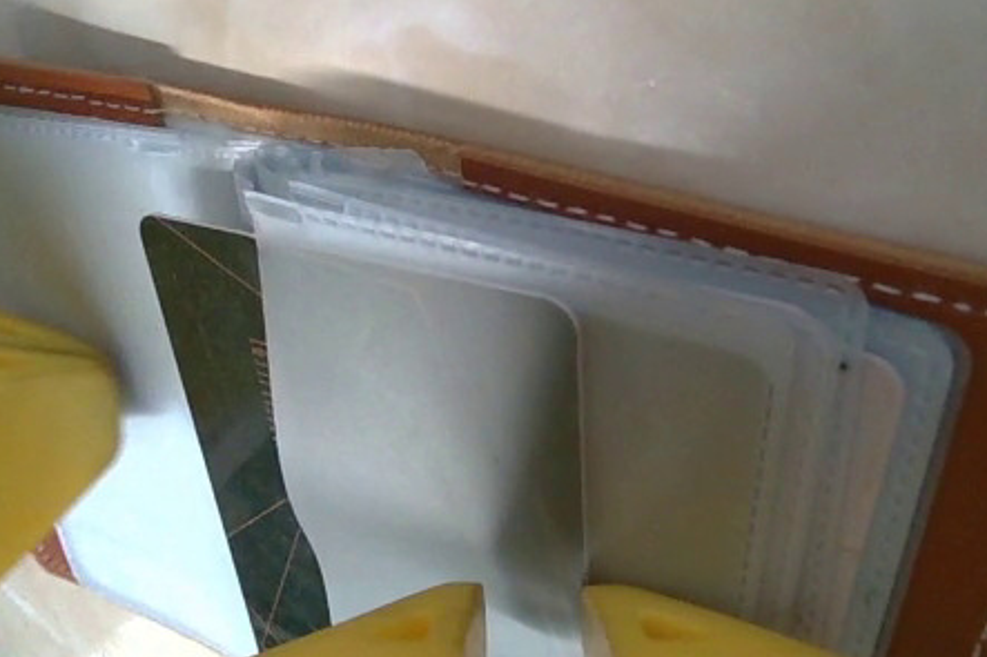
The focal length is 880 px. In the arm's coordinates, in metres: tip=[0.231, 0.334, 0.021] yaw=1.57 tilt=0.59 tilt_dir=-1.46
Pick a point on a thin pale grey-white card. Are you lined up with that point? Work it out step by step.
Thin pale grey-white card: pixel (435, 439)
Where the gripper would land: (547, 615)
Offset right in the picture ~ -0.012 m
Offset up in the picture ~ 0.019 m
Picture right, in the arm's axes = (cos(yaw), sin(yaw)) = (cos(1.57), sin(1.57)) = (0.001, 1.000)
Picture up, in the arm's axes = (-sin(yaw), cos(yaw)) = (-1.000, 0.001)
Move = offset right * picture right + offset up * picture up = -0.012 * (0.001, 1.000) + 0.019 * (-1.000, 0.001) = (-0.019, -0.012) m
Goal = tip + move = (0.231, 0.334) + (-0.019, -0.012) = (0.212, 0.322) m
Length of the move = sqrt((-0.019)**2 + (-0.012)**2) = 0.022 m
Lined up (within 0.02 m)? 0.022 >= 0.02, so no
